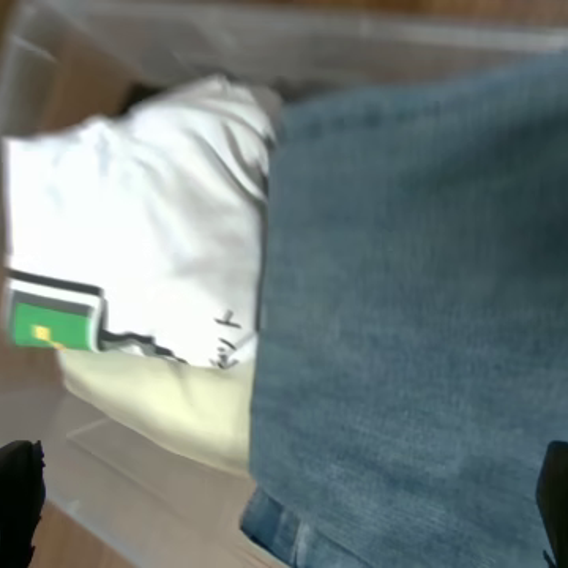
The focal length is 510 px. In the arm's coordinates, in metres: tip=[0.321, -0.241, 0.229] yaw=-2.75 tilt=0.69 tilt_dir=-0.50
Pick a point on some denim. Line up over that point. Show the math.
Denim: pixel (474, 191)
Spot straight below the gripper: (436, 385)
Gap right in the image: about 0.016 m
Gap up in the image: about 0.078 m
Image right, in the arm's axes = (cos(yaw), sin(yaw)) = (cos(-2.75), sin(-2.75)) = (-0.924, -0.382)
Image up, in the arm's axes = (-sin(yaw), cos(yaw)) = (0.382, -0.924)
Move = gap right * image right + gap up * image up = 0.016 * (-0.924, -0.382) + 0.078 * (0.382, -0.924) = (0.015, -0.078) m
Target = tip + move = (0.321, -0.241) + (0.015, -0.078) = (0.336, -0.319) m
Length of the move = sqrt(0.015^2 + (-0.078)^2) = 0.079 m
Lined up before the move (within 0.02 m)? 0.079 >= 0.02, so no
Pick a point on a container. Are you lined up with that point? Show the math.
Container: pixel (155, 504)
Spot straight below the gripper: (436, 385)
Gap right in the image: about -0.158 m
Gap up in the image: about -0.078 m
Image right, in the arm's axes = (cos(yaw), sin(yaw)) = (cos(-2.75), sin(-2.75)) = (-0.924, -0.382)
Image up, in the arm's axes = (-sin(yaw), cos(yaw)) = (0.382, -0.924)
Move = gap right * image right + gap up * image up = -0.158 * (-0.924, -0.382) + (-0.078) * (0.382, -0.924) = (0.116, 0.132) m
Target = tip + move = (0.321, -0.241) + (0.116, 0.132) = (0.437, -0.109) m
Length of the move = sqrt(0.116^2 + 0.132^2) = 0.176 m
Lined up (within 0.02 m)? 0.176 >= 0.02, so no
